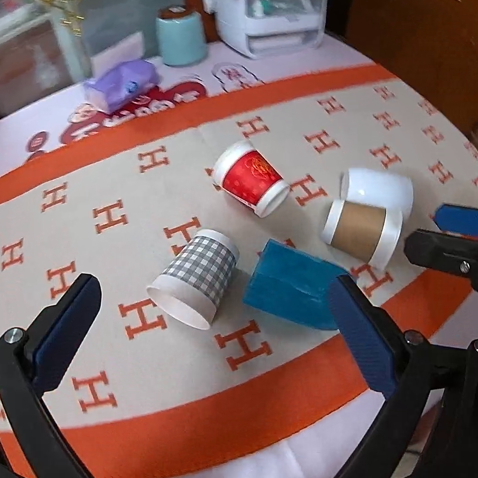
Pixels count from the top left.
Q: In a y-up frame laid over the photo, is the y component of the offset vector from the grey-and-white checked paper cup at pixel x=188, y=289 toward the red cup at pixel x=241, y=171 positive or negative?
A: positive
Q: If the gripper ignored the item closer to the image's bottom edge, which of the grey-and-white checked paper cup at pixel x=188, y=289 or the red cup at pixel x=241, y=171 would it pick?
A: the red cup
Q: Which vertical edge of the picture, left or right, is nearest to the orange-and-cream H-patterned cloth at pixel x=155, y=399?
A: left
